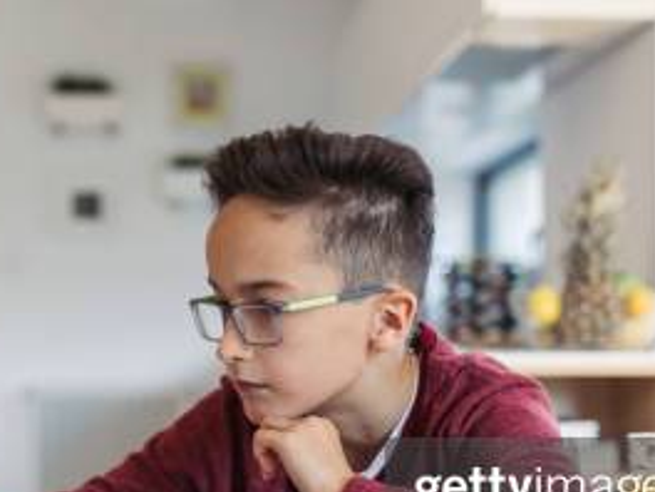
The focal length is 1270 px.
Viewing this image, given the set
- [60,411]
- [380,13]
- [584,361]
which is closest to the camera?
[584,361]

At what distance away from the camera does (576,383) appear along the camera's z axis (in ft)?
10.0

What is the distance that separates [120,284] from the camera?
5586mm

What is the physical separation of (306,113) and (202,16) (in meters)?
0.63

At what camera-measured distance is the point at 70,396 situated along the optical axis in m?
5.52

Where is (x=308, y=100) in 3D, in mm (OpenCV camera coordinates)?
(-87, -646, 5744)

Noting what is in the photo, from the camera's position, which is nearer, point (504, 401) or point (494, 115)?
point (504, 401)

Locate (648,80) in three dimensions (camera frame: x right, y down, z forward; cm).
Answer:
(76, -39, 310)

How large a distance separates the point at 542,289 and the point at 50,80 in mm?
3253

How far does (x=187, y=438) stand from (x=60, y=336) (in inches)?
168

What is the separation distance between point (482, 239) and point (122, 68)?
1.86 meters

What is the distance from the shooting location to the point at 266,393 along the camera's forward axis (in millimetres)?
1256

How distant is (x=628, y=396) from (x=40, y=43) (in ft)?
11.7

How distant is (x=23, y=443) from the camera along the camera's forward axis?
18.0 ft

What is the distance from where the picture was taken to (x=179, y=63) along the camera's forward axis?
569 centimetres

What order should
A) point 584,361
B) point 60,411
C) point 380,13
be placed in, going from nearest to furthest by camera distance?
point 584,361 < point 380,13 < point 60,411

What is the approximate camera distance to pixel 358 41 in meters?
4.94

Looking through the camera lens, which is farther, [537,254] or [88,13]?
[88,13]

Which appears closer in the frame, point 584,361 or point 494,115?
point 584,361

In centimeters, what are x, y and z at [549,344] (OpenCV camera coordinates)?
(52, 23, 299)

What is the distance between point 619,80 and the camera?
331cm

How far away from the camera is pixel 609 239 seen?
112 inches

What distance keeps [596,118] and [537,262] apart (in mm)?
1088
